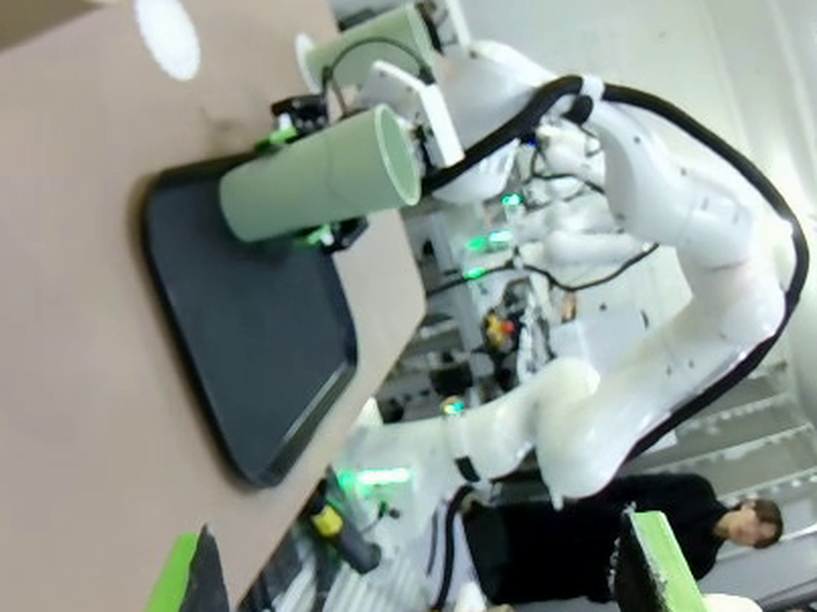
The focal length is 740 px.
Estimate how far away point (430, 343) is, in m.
2.753
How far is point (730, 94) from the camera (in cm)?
439.9
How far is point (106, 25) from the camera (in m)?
0.527
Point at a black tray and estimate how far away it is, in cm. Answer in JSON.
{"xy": [260, 319], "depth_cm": 65.1}
